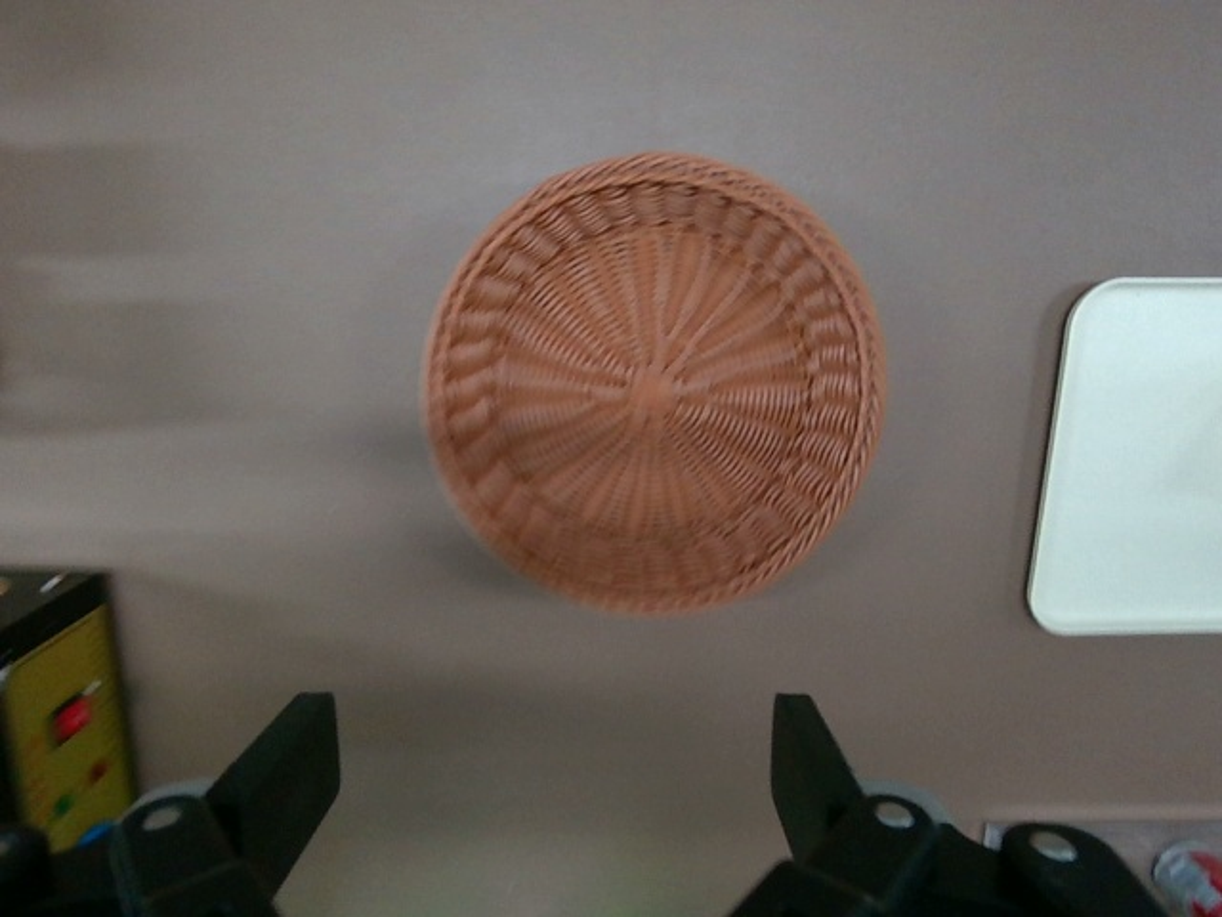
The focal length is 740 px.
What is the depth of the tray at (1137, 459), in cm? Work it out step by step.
Physical size: about 27.2 cm
Edge pixels: (1123, 277), (1123, 635)
Size in the image = 635 - 277 = 358 px
Depth = focal length * physical size / size in the image = 740 * 27.2 / 358 = 56.2 cm
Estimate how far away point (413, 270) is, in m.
0.496
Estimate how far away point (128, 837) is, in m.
0.101
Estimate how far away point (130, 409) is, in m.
0.513
